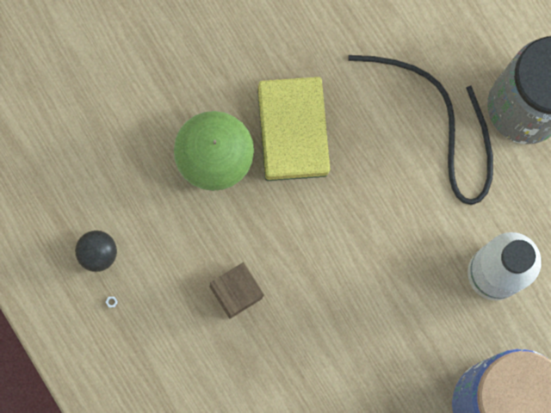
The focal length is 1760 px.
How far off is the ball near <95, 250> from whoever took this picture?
about 165cm
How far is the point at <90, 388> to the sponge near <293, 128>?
about 31cm
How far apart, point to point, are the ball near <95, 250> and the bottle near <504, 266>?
about 38cm
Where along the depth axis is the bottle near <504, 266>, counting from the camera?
about 160cm
